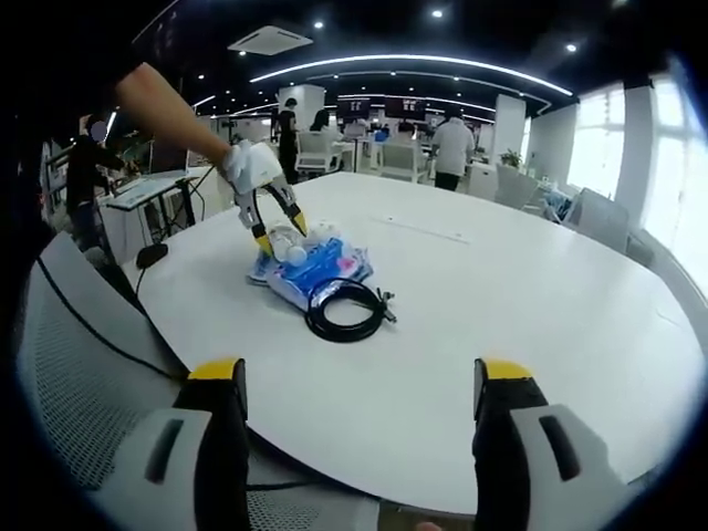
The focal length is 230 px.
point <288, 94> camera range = 474 centimeters
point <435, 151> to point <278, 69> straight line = 425 centimeters
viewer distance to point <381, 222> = 64 centimeters
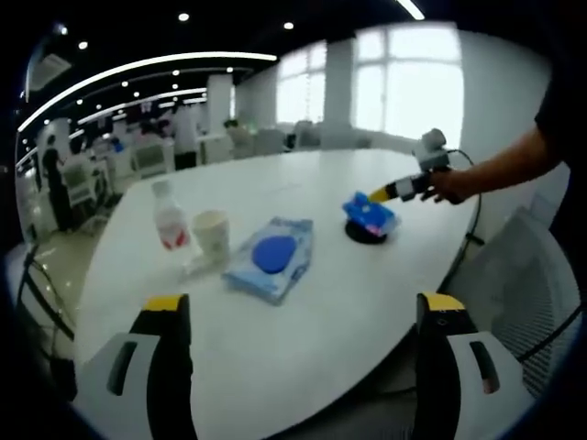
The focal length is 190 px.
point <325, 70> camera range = 283 centimeters
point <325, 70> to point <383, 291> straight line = 377 centimeters
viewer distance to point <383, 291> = 29 centimeters
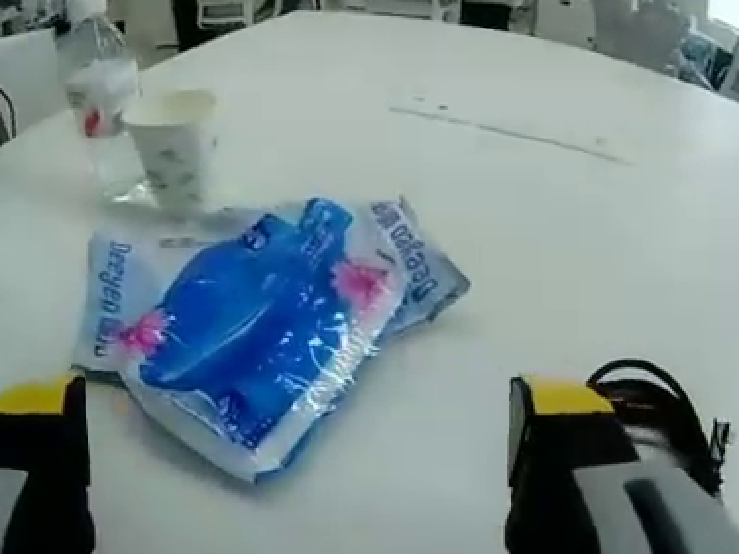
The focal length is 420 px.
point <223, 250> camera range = 23 centimeters
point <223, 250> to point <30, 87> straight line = 195 centimeters
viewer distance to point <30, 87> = 127 centimeters
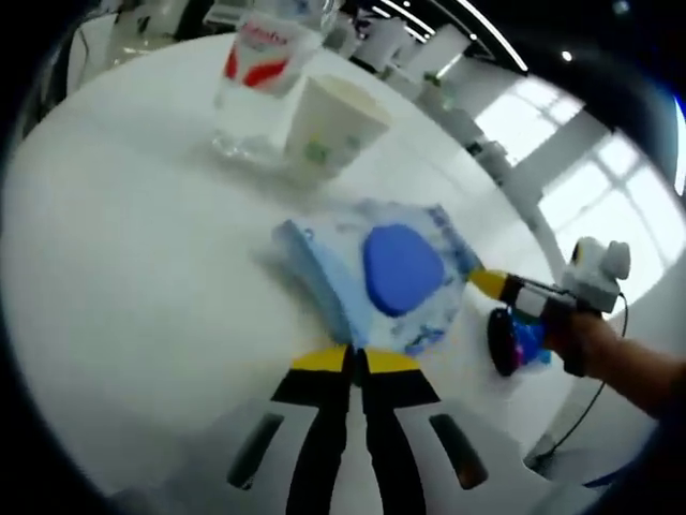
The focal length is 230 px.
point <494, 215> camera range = 60 centimeters
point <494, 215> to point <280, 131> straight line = 64 centimeters
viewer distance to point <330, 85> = 13 centimeters
